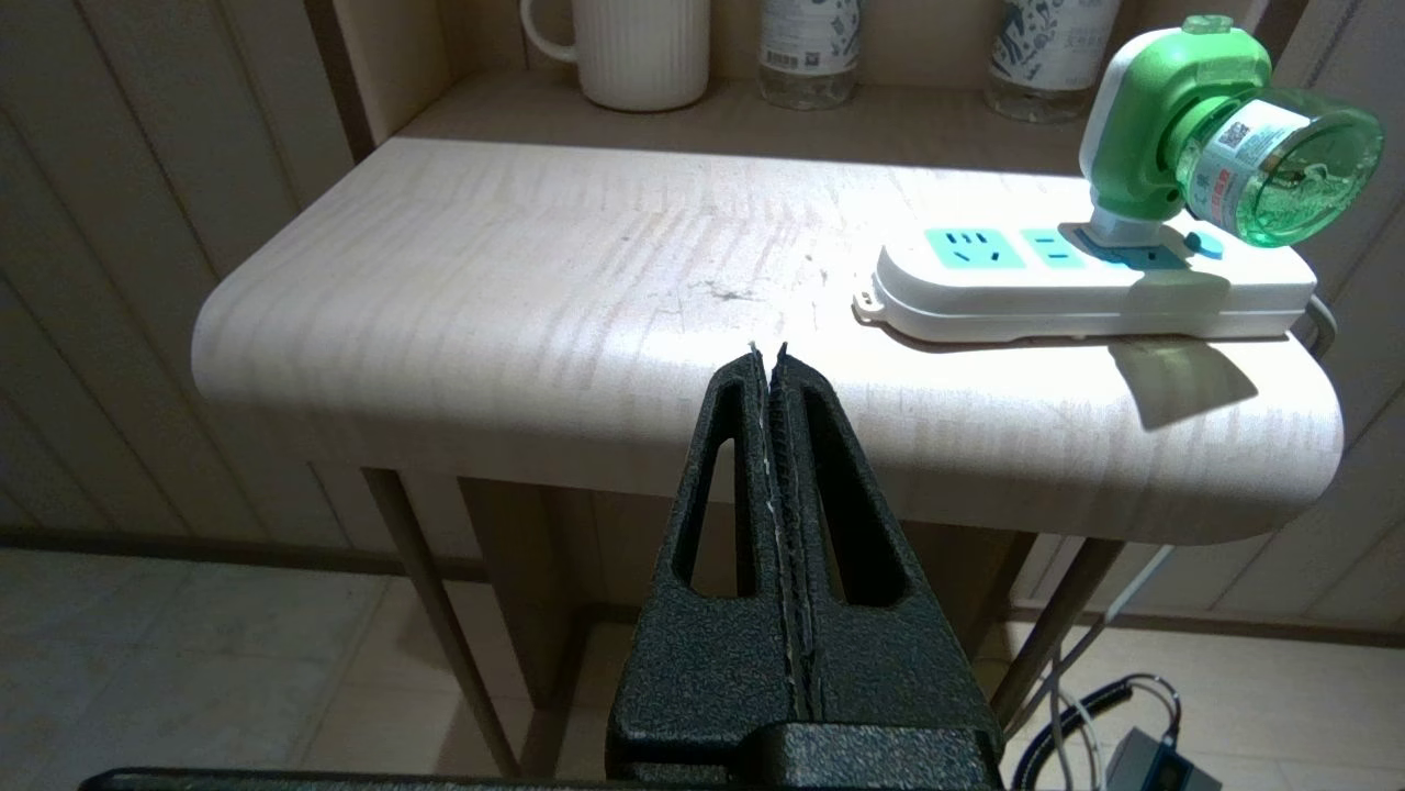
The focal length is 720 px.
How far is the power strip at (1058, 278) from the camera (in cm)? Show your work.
Actual size ≈ 16.6 cm
Endpoints: (871, 282), (1312, 274)
Size in pixels = √((1312 - 871)² + (282 - 274)²) = 441 px
Distance = focal length × actual size / size in pixels = 720 × 16.6 / 441 = 27.1 cm
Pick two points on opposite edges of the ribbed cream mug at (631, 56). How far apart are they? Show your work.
Actual size ≈ 11.2 cm
Endpoints: (548, 56), (708, 56)
Size in pixels = 708 - 548 = 160 px
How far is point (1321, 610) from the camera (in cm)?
99.9
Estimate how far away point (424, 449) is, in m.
0.318
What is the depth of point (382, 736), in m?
0.942
